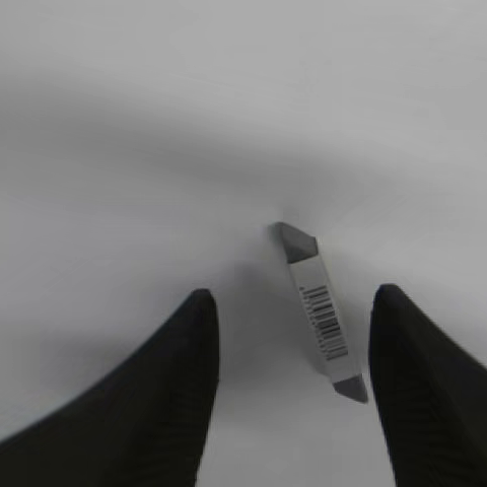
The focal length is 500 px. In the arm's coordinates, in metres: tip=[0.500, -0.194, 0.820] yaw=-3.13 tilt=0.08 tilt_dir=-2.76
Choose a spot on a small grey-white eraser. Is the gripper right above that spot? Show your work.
Small grey-white eraser: at (318, 310)
Where the gripper would land: (287, 275)
Offset right in the image ≈ 0.010 m
Offset up in the image ≈ -0.012 m
Image right, in the arm's axes = (cos(yaw), sin(yaw)) = (cos(-3.13), sin(-3.13)) = (-1.000, -0.012)
Image up, in the arm's axes = (-sin(yaw), cos(yaw)) = (0.012, -1.000)
Move = offset right · image right + offset up · image up = 0.010 · (-1.000, -0.012) + (-0.012) · (0.012, -1.000) = (-0.010, 0.012) m
Target = tip + move = (0.500, -0.194) + (-0.010, 0.012) = (0.490, -0.182) m
Length of the move = √((-0.010)² + 0.012²) = 0.016 m
Lined up (within 0.02 m)? 0.016 < 0.02, so yes
